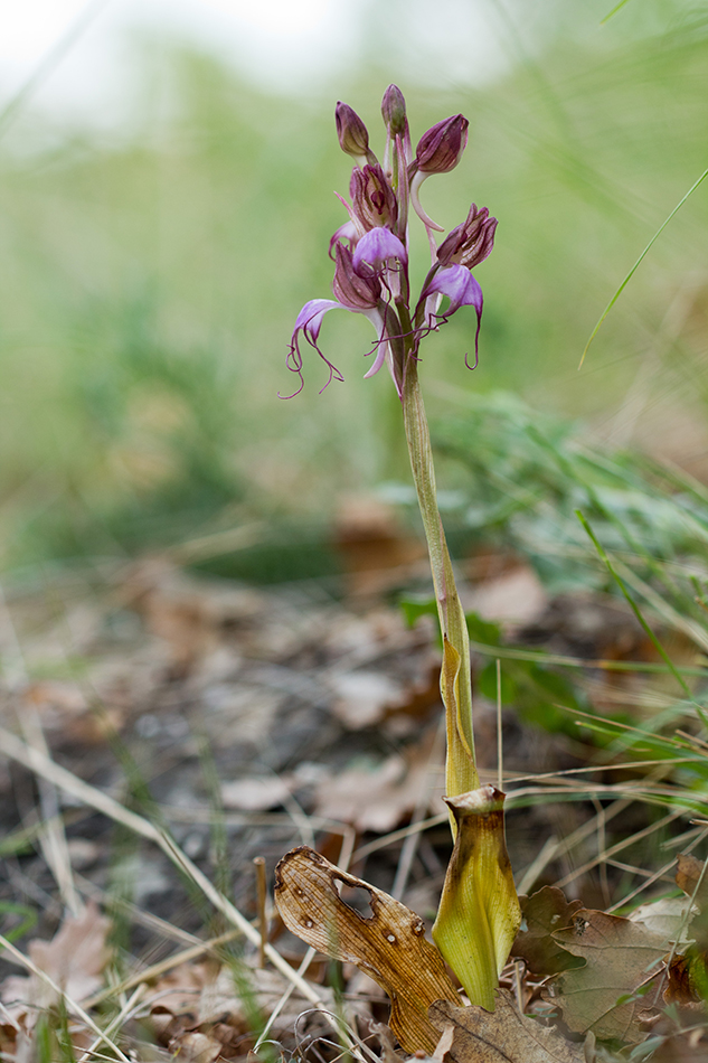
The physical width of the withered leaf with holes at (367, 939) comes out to 2.3 cm.
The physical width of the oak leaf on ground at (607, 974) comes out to 3.5 cm.
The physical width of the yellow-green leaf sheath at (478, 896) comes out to 2.0 cm.
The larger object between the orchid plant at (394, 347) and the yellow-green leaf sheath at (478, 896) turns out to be the orchid plant.
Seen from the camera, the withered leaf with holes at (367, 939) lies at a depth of 24.1 cm.
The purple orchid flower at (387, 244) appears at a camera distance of 21.9 cm.
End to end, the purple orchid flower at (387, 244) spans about 7.7 cm.
